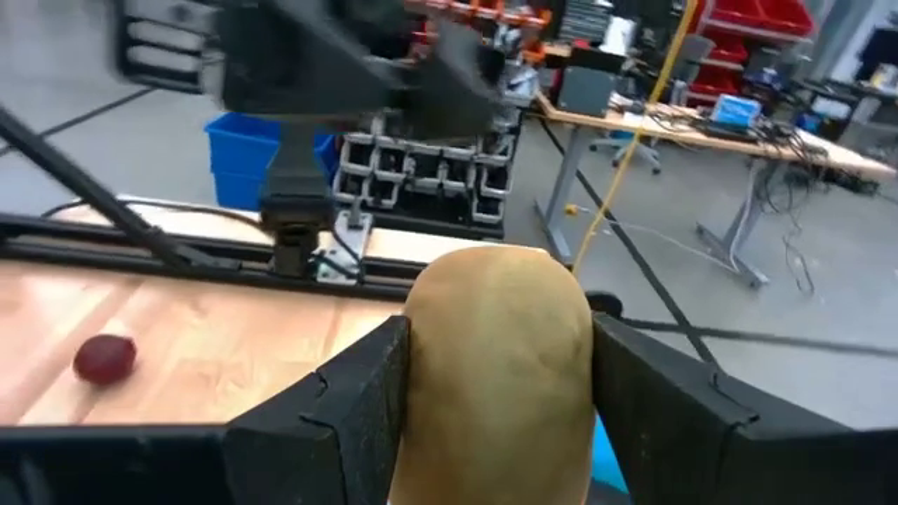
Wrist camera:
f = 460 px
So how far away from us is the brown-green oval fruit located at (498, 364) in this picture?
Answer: Approximately 89 mm.
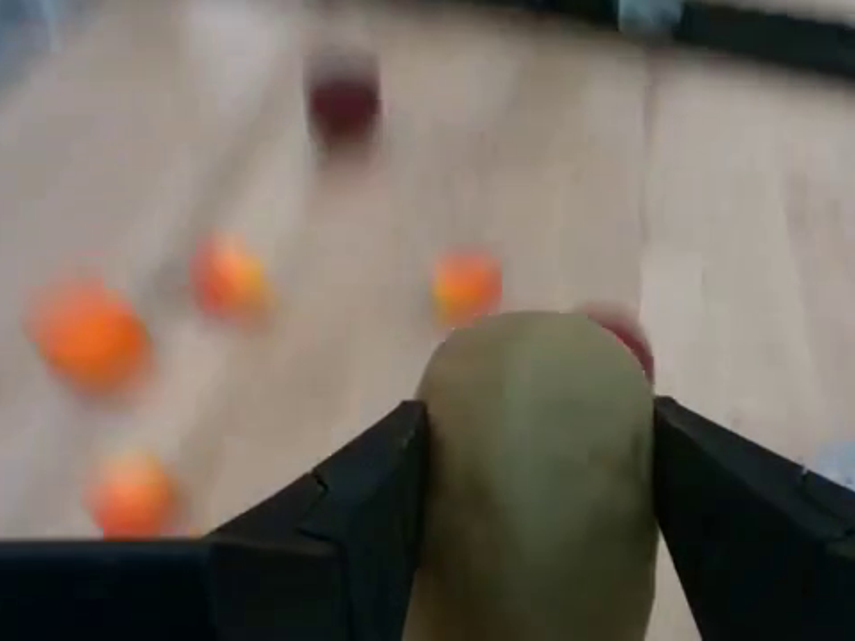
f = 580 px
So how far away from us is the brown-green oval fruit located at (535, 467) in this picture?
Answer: Approximately 90 mm.
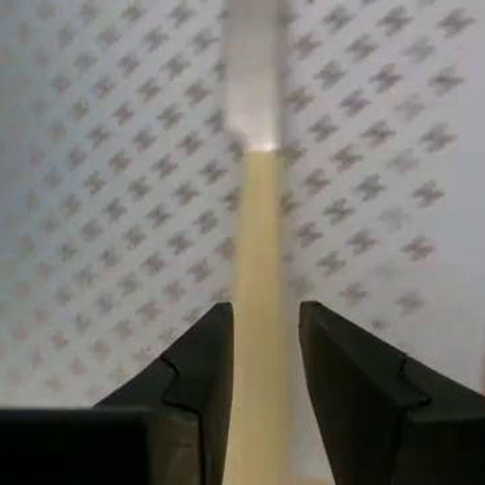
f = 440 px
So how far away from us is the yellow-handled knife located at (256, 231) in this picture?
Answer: Approximately 135 mm.
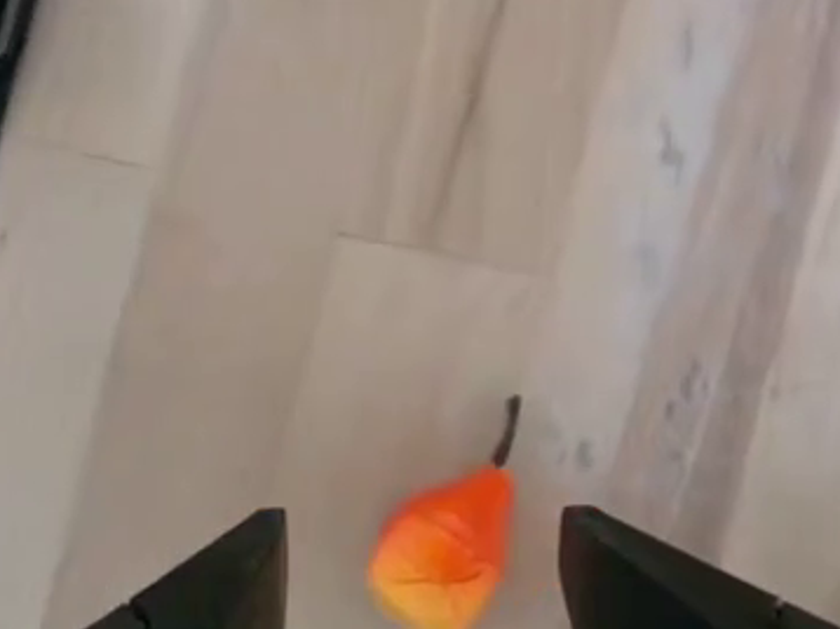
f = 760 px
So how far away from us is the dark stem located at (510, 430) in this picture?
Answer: Approximately 163 mm.
